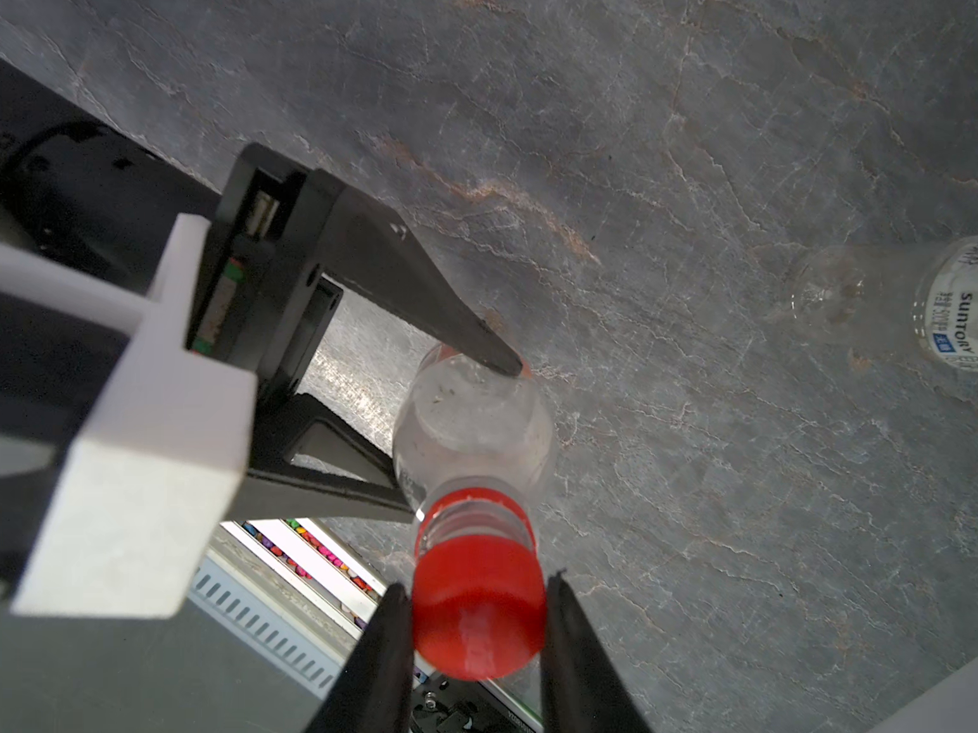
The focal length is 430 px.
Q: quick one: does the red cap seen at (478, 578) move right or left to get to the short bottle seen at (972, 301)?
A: Right.
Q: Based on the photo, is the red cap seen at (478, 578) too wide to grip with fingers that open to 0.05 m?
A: No.
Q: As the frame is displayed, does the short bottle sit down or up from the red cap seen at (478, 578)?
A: Up.
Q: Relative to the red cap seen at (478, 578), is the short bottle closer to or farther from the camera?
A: Farther.
